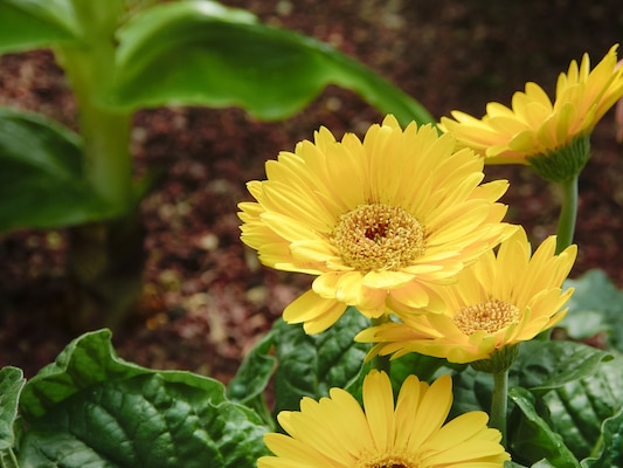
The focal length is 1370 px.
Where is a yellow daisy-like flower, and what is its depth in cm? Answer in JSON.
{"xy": [372, 219], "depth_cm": 45.6}
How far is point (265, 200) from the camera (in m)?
0.43
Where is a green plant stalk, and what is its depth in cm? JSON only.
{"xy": [101, 124], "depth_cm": 84.2}
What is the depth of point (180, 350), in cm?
91.1
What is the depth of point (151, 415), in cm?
50.2
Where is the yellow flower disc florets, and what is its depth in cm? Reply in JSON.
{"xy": [379, 238], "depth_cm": 45.1}
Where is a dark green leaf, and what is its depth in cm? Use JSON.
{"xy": [133, 448], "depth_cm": 50.2}
